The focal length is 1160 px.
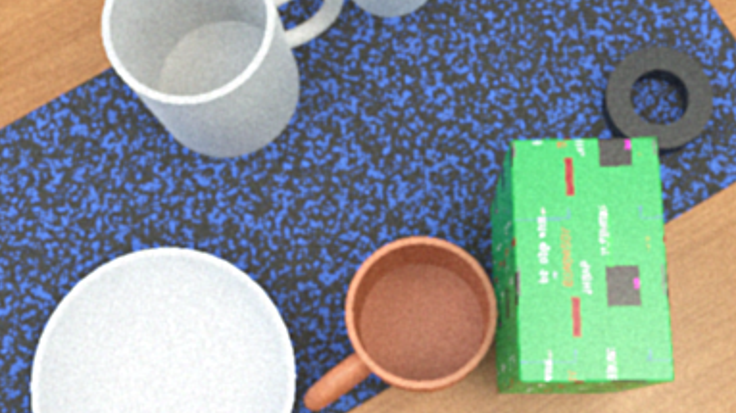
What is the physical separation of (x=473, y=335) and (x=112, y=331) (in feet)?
0.64

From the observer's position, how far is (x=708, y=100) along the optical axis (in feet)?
2.07

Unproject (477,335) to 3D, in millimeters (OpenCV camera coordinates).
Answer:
(59, 69, 629)

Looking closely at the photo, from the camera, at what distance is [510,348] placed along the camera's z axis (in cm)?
52.1

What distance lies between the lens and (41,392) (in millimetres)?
592

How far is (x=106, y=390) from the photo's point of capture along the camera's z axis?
629 millimetres

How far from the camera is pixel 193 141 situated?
0.63 metres

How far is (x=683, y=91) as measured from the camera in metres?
0.64

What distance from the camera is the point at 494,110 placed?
65.6 centimetres

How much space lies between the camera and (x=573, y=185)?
486mm

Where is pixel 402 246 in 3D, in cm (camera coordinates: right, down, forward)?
(1.7, 2.0, 57.1)

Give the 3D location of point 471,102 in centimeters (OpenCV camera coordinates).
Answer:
(5.9, -5.9, 65.8)

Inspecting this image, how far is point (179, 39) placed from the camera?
26.28 inches
